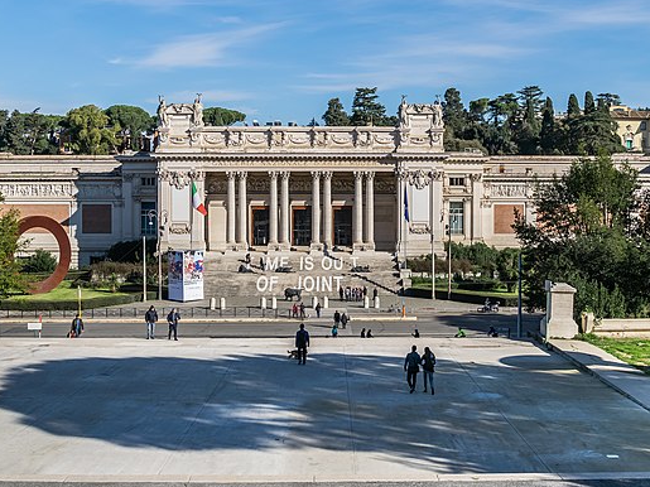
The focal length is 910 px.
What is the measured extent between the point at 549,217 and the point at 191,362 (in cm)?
3244

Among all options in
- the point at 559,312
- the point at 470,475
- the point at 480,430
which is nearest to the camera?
the point at 470,475

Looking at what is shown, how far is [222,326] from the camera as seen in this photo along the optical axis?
52306 millimetres

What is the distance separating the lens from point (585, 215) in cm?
5560

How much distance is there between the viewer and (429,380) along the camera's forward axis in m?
27.9

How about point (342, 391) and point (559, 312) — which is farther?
point (559, 312)

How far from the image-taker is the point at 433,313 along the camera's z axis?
59830 mm

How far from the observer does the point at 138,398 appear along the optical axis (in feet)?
87.6

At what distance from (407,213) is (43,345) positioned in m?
46.6

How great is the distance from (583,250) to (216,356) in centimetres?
2203

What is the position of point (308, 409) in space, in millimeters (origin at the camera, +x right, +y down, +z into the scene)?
(-456, 4600, 25211)

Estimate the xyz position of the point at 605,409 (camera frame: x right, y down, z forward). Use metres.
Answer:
(7.67, 4.54, 24.97)

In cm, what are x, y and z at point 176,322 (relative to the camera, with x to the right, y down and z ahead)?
(-708, 375, 4313)

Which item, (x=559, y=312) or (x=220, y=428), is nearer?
(x=220, y=428)

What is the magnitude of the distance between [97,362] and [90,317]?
23293 mm

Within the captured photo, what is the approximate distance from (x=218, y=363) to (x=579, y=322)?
53.0ft

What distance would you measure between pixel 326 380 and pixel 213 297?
4130cm

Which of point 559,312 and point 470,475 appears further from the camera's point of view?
point 559,312

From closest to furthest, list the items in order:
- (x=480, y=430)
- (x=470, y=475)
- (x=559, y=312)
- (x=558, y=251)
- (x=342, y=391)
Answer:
1. (x=470, y=475)
2. (x=480, y=430)
3. (x=342, y=391)
4. (x=559, y=312)
5. (x=558, y=251)

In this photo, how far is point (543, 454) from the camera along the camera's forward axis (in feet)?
67.1

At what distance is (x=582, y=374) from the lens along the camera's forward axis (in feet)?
100

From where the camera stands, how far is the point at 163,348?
36.8 metres

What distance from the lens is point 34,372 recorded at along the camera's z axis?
100 ft
